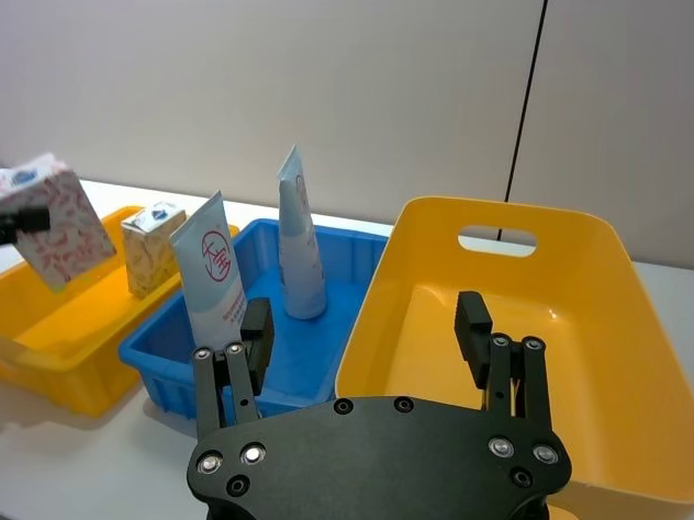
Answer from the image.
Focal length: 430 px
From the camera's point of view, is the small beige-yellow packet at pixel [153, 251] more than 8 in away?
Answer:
Yep.
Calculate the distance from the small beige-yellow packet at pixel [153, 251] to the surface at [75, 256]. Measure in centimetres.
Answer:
7.4 cm.
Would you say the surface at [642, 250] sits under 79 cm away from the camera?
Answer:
Yep.
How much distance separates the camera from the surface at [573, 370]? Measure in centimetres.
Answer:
35.7 cm.
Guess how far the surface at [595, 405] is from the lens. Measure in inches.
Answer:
12.5 in.
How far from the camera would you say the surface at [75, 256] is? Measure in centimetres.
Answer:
36.1 cm.
